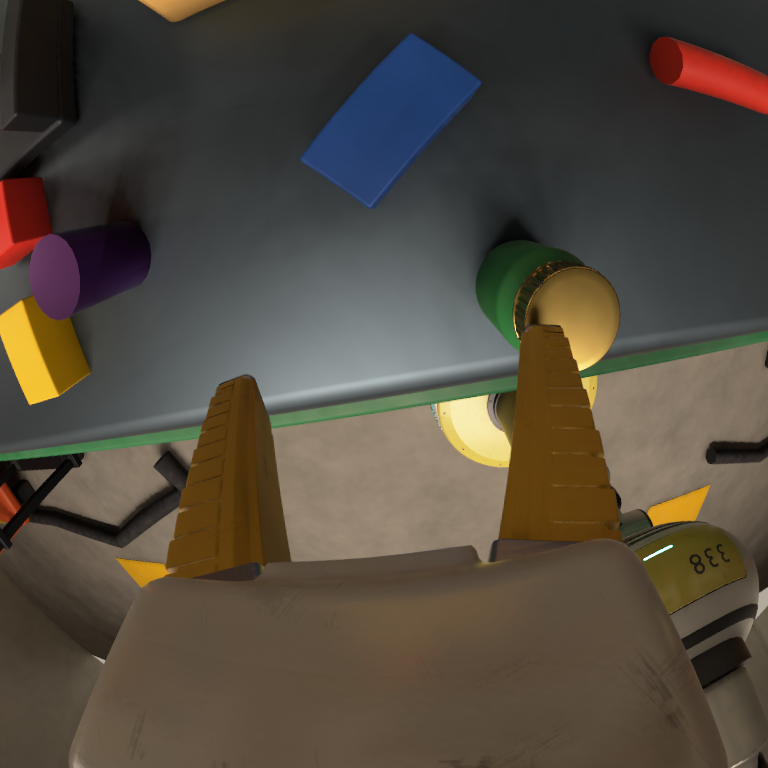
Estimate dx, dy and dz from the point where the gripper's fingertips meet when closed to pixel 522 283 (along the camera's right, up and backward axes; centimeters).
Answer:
(6.6, 4.6, -0.1)

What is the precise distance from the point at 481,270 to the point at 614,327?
95 mm

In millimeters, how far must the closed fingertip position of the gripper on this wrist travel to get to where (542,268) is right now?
91

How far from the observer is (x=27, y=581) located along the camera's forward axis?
2.365 metres

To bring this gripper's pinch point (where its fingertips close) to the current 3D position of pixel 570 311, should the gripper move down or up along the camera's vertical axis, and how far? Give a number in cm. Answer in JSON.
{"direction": "up", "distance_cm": 3.1}

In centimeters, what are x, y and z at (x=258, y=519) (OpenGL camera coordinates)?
(-3.0, -3.2, -8.0)

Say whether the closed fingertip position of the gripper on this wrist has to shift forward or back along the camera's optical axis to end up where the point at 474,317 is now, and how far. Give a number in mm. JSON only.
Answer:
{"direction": "forward", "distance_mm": 83}

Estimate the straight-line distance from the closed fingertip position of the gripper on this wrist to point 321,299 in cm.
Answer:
10.7

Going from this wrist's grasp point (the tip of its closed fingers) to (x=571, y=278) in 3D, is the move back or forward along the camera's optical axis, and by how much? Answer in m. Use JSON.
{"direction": "back", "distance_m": 0.018}

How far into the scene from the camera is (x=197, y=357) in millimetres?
268

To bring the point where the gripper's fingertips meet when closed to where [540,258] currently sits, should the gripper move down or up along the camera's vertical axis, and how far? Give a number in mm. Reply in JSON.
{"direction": "up", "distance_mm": 61}

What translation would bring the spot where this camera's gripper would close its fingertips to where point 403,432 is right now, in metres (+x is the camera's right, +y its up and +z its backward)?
(0.065, -0.170, -1.099)

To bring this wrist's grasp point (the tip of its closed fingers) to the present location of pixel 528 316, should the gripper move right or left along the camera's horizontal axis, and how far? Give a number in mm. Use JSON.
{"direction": "right", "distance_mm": 64}

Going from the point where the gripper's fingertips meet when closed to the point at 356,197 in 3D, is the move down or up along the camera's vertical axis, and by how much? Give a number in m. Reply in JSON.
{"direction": "up", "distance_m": 0.097}

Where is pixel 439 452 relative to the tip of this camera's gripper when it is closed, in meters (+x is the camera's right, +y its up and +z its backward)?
(0.196, -0.248, -1.134)

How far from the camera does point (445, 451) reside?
1.300 m

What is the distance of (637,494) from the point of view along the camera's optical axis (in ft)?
4.641

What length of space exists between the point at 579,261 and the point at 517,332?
2.24 inches

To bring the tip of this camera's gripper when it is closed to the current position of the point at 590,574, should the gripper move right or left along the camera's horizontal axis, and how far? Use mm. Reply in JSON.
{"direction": "right", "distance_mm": 25}

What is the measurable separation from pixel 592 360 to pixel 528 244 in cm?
7.9
